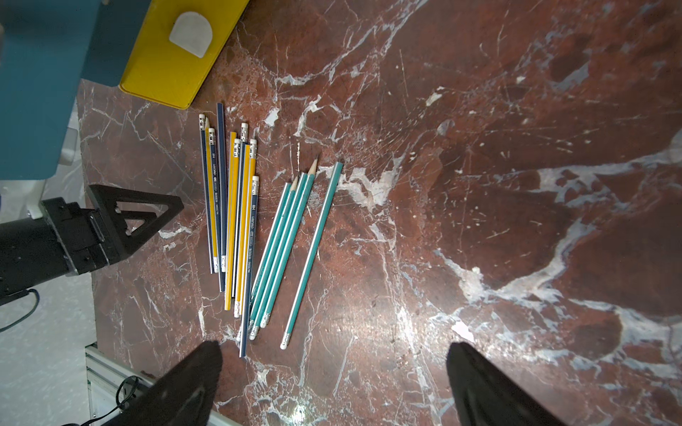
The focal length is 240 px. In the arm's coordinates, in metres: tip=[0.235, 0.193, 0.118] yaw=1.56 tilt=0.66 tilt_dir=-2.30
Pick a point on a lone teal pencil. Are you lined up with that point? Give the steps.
Lone teal pencil: pixel (314, 250)
Going straight down, the gripper lands at: (405, 275)
Gap right in the picture ≈ -0.084 m
Gap up in the picture ≈ 0.012 m
Picture right, in the arm's axes = (cos(yaw), sin(yaw)) = (cos(1.56), sin(1.56)) = (0.011, 1.000)
Picture up, in the arm's axes = (-sin(yaw), cos(yaw)) = (-1.000, 0.011)
Move = gap right × picture right + gap up × picture up = -0.084 × (0.011, 1.000) + 0.012 × (-1.000, 0.011) = (-0.013, -0.084) m
Goal = tip + move = (0.235, 0.193) + (-0.013, -0.084) = (0.222, 0.109) m
Length of the move = √((-0.013)² + (-0.084)²) = 0.085 m
Lined up (within 0.02 m)? 0.085 ≥ 0.02, so no
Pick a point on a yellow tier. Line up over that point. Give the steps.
Yellow tier: pixel (174, 55)
Going straight down, the gripper lands at: (405, 275)
Gap right in the picture ≈ -0.233 m
Gap up in the picture ≈ 0.200 m
Picture right, in the arm's axes = (cos(yaw), sin(yaw)) = (cos(1.56), sin(1.56)) = (0.011, 1.000)
Picture up, in the arm's axes = (-sin(yaw), cos(yaw)) = (-1.000, 0.011)
Move = gap right × picture right + gap up × picture up = -0.233 × (0.011, 1.000) + 0.200 × (-1.000, 0.011) = (-0.203, -0.231) m
Goal = tip + move = (0.235, 0.193) + (-0.203, -0.231) = (0.032, -0.038) m
Length of the move = √((-0.203)² + (-0.231)²) = 0.308 m
Lined up before moving (within 0.02 m)? 0.308 ≥ 0.02, so no
